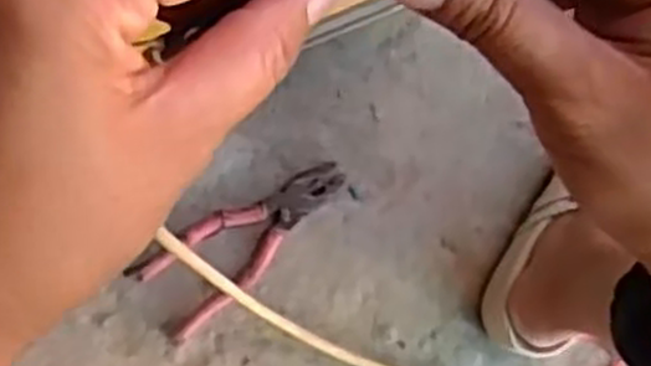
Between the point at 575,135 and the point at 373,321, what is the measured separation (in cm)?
57.8

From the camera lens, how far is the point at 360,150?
803mm

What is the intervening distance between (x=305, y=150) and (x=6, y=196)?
0.60 metres

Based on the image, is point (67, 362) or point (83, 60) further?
point (67, 362)

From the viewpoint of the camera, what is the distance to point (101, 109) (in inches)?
8.04

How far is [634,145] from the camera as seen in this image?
9.30 inches

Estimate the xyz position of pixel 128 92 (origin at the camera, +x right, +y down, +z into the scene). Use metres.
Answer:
(-0.044, -0.020, 0.212)

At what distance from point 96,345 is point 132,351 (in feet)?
0.10

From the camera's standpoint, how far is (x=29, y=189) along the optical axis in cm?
19.7

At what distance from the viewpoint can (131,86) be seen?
21.3 cm

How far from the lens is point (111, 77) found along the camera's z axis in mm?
203

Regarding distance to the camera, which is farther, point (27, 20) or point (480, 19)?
point (480, 19)

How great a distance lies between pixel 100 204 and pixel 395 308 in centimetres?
61.6

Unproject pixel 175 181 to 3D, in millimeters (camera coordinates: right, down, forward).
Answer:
(-36, 0, 224)

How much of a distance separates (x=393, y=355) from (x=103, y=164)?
24.56 inches

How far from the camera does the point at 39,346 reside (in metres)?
0.75

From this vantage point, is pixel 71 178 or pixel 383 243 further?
pixel 383 243

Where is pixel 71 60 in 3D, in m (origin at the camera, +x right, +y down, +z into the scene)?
(-0.053, -0.026, 0.195)

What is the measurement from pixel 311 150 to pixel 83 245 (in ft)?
1.94

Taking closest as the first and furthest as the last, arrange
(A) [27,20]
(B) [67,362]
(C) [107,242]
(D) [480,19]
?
1. (A) [27,20]
2. (C) [107,242]
3. (D) [480,19]
4. (B) [67,362]

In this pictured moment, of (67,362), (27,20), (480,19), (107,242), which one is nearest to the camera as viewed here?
(27,20)

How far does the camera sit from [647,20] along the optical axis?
0.23 metres

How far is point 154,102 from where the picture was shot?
0.709 feet
